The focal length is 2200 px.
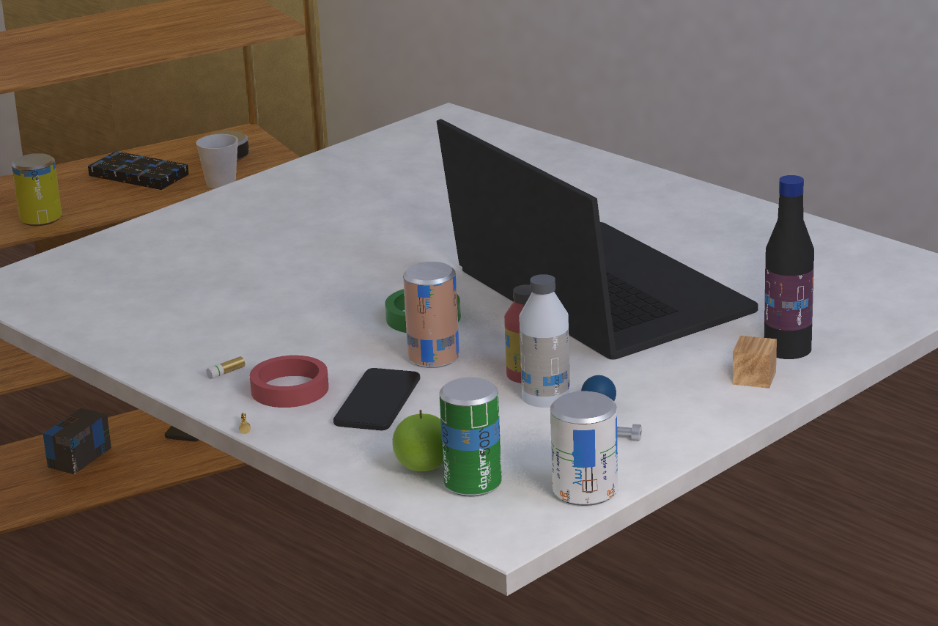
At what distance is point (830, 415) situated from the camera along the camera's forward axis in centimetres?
424.6

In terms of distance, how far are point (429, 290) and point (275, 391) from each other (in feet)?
0.75

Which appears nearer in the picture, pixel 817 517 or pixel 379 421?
pixel 379 421

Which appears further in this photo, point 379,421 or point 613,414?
point 379,421

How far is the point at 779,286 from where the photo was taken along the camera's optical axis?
272.8 cm

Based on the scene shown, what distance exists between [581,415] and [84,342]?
31.24 inches

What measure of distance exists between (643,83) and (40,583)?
1.81 m

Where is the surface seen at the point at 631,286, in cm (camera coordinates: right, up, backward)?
(21.8, 3.6, -295.4)

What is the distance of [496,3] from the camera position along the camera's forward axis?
4869mm

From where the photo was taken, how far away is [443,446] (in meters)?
2.48

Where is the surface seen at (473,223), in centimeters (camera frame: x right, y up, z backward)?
(0.6, 12.1, -296.6)

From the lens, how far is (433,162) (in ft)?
11.27

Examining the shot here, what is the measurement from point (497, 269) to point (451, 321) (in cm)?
21.2

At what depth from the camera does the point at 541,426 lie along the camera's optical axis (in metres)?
2.63

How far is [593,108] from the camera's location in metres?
4.91

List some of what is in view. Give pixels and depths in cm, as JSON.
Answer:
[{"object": "bottle", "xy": [544, 344], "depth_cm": 263.9}]

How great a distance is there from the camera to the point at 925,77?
4.65 metres

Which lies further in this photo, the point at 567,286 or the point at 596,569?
the point at 596,569
